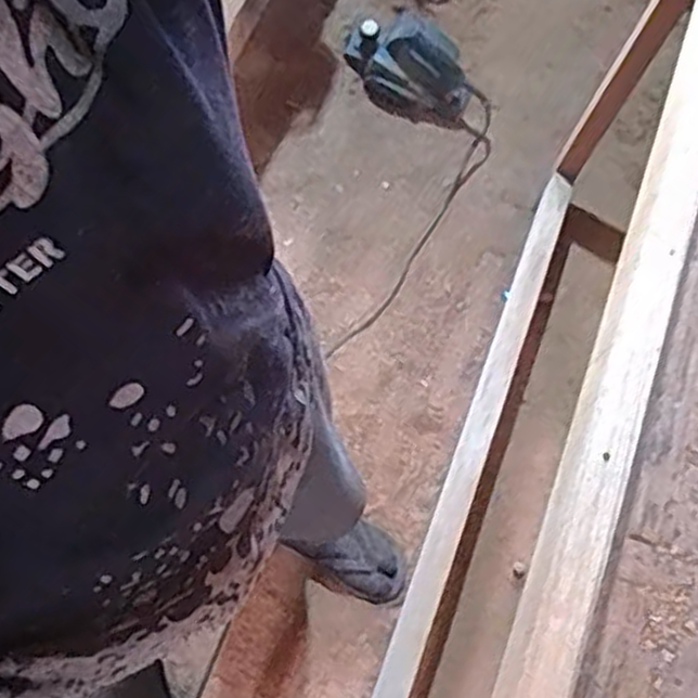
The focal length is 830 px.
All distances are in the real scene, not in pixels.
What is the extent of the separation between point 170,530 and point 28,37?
0.708 feet

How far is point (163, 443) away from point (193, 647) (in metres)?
1.052

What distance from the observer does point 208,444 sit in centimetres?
34.9

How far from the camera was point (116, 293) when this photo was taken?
0.273 meters

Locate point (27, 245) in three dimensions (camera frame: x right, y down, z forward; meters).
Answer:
(-0.092, -0.029, 0.238)

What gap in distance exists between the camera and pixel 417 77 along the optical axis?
1705 millimetres

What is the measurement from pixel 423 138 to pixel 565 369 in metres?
0.552

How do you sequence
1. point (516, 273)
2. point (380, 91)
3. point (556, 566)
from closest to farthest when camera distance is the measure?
point (556, 566)
point (516, 273)
point (380, 91)

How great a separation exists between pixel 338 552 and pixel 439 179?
0.787 metres

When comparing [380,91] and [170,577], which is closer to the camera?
[170,577]

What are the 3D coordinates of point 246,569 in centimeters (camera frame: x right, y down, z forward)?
(-6.4, 13.7, 50.1)

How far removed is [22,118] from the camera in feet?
0.691

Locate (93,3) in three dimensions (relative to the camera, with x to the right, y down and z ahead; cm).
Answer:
(-6.3, -8.4, 21.1)

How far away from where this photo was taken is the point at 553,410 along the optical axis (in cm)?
149.5

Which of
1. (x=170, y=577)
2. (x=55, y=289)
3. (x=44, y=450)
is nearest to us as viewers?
(x=55, y=289)

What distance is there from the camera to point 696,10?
3.285 ft

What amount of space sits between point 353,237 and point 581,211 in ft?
1.528

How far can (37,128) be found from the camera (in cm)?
21.3

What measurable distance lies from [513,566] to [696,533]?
722 mm

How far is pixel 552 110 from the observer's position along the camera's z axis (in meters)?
1.784

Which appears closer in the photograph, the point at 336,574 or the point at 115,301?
the point at 115,301

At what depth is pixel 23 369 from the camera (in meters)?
0.270

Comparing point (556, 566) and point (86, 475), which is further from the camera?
point (556, 566)
